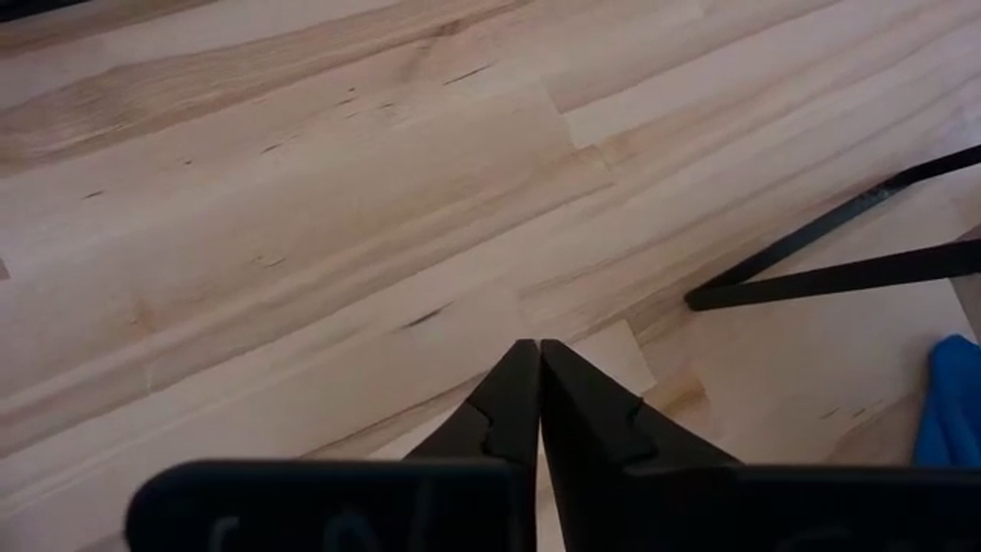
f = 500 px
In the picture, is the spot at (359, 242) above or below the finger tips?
Above

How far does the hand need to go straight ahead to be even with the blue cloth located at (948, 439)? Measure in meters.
0.161m

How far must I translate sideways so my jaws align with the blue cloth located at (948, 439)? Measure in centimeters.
Right: 27.5cm

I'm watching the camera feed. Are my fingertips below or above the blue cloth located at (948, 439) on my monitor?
Above

